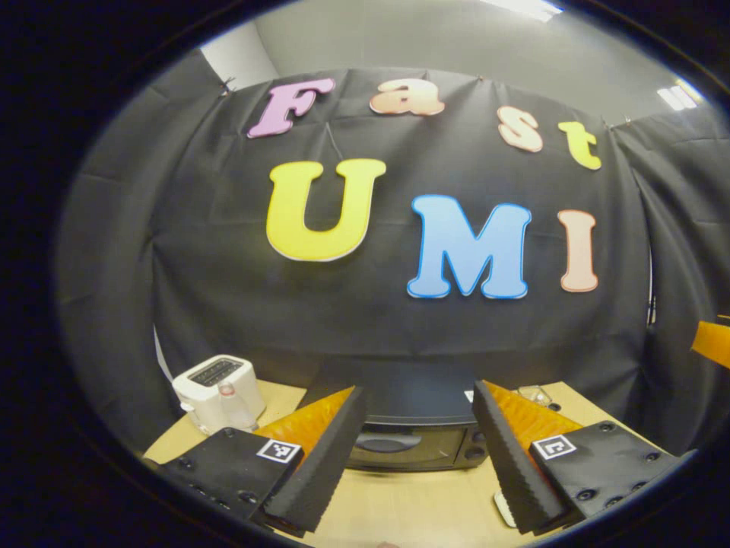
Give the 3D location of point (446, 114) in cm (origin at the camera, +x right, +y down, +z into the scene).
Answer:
(23.2, -59.6, 60.0)

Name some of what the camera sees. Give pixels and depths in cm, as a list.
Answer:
- boxy black oven [413,427]: 29.9 cm

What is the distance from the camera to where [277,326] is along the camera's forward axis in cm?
66.2

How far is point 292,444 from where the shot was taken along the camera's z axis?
7.4 cm

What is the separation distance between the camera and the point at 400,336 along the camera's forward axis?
629mm

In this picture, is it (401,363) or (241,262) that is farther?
(241,262)

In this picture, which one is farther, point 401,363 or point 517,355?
point 517,355

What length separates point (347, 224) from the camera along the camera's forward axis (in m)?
0.632

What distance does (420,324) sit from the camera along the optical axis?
623mm

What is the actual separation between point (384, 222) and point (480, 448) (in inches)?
24.70

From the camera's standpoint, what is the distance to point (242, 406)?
1.123 feet

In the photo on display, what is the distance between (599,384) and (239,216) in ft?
4.848

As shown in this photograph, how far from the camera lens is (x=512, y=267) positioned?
0.590 metres

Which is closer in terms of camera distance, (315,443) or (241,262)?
(315,443)

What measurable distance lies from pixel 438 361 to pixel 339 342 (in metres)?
0.282

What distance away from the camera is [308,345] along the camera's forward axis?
65.7cm

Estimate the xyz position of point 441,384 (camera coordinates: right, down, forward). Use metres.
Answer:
(0.140, 0.247, 0.413)
